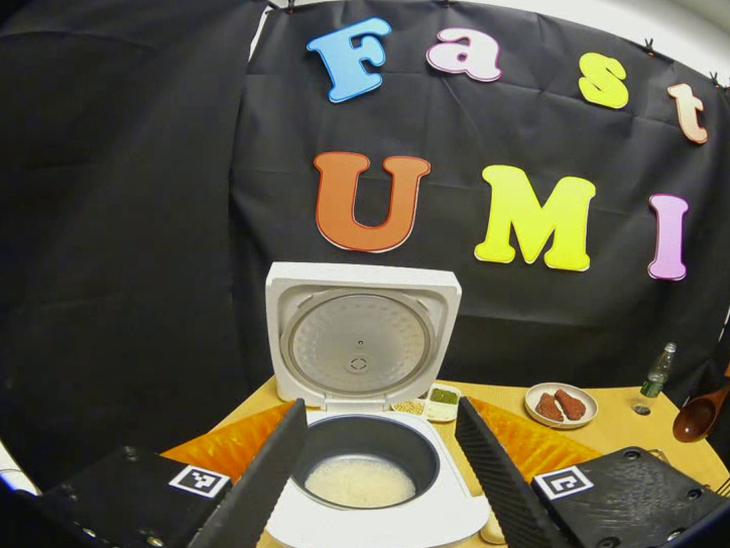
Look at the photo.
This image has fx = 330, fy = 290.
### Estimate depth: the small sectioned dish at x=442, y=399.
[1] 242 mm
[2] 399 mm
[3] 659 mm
[3]

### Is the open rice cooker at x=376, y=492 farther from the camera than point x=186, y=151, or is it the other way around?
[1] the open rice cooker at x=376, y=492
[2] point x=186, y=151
[2]

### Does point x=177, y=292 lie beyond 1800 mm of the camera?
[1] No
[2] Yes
[1]

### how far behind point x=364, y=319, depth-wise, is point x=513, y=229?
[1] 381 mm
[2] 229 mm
[1]

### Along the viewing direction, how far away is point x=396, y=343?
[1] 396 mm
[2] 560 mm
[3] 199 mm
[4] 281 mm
[1]

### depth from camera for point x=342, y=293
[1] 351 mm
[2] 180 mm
[1]

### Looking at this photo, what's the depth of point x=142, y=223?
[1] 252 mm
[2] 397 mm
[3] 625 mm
[3]

